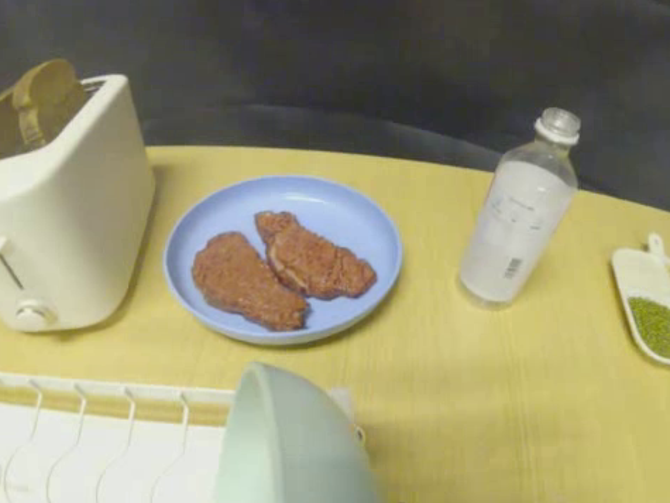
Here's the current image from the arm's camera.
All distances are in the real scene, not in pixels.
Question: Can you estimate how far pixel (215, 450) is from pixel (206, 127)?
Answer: Approx. 0.595 m.

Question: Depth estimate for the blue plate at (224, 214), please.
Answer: Approx. 0.447 m.

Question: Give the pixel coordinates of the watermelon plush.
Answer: This image doesn't seem to have a watermelon plush in it.

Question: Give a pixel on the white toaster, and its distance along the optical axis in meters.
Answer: (45, 211), 0.266 m

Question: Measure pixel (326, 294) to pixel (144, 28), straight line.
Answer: Approx. 0.535 m.

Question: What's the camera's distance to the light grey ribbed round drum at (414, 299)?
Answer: The camera can't see the light grey ribbed round drum from here.

